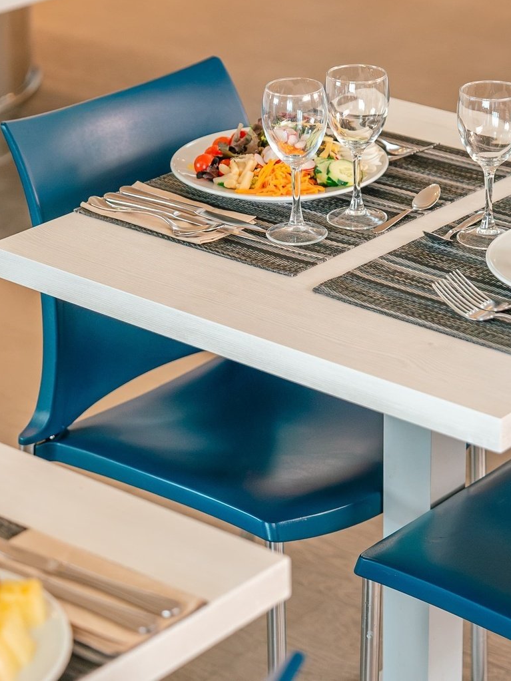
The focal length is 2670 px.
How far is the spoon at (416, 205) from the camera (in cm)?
326.0
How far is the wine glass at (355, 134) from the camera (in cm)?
320.3
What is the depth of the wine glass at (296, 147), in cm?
317.1
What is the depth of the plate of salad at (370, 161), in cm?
330.3
